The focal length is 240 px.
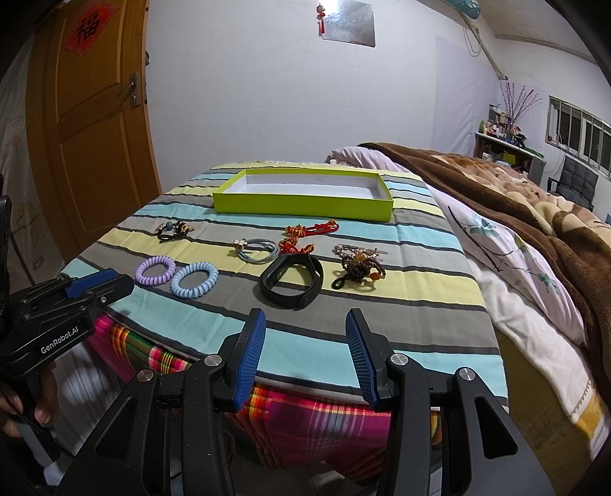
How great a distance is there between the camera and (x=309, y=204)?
1.099 feet

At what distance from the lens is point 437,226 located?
0.319m

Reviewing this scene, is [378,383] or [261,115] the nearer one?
[378,383]

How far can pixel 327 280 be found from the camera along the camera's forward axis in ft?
0.768

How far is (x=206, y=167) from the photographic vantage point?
4.368 feet

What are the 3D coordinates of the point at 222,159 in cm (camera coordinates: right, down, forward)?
(-51.8, -61.1, 133.4)

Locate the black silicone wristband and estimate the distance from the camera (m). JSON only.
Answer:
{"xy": [291, 280], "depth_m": 0.234}

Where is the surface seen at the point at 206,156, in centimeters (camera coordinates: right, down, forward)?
(-61.7, -62.8, 129.4)

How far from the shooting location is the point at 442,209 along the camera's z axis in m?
0.498

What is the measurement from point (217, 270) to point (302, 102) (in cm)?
141.7

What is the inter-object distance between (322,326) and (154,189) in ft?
3.904

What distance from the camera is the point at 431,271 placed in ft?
0.777

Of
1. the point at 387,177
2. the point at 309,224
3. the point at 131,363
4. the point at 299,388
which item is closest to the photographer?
the point at 299,388

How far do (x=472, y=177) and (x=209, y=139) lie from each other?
1.400 meters

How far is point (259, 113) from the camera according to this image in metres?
1.231

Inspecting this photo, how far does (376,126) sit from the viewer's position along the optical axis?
4.774 ft

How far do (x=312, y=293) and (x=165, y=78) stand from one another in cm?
154.6

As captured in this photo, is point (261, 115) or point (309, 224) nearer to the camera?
point (309, 224)
